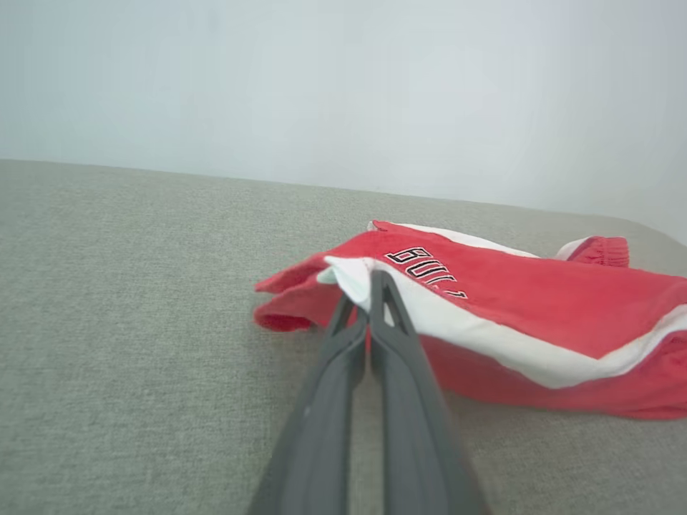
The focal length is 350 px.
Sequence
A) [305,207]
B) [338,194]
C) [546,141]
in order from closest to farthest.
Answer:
[305,207] < [338,194] < [546,141]

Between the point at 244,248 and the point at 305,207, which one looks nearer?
the point at 244,248

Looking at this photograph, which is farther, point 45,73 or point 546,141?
point 546,141

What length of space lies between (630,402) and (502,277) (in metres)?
0.106

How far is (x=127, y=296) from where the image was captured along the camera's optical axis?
0.206 m

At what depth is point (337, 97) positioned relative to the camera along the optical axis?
52.6cm

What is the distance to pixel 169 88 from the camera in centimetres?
48.5

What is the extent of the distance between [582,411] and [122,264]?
301 mm

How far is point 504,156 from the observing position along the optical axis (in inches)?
24.46

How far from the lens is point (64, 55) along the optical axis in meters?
0.445

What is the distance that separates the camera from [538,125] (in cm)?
60.2

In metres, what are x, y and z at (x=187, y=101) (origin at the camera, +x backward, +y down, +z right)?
(-0.497, -0.217, -0.215)

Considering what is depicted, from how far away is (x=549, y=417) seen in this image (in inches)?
7.36

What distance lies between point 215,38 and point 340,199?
0.287 meters

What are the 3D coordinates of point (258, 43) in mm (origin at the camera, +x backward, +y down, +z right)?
(-477, -286, -113)

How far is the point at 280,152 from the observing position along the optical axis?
0.555m

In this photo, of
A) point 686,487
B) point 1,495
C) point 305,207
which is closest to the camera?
point 1,495

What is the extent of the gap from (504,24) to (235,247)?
0.531m

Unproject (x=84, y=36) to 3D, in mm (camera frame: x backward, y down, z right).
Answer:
(-440, -274, -322)

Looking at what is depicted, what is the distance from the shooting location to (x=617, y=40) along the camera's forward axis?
0.545m

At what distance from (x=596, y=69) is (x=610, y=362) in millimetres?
632

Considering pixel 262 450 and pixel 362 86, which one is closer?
pixel 262 450

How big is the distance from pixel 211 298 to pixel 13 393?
9.8 centimetres
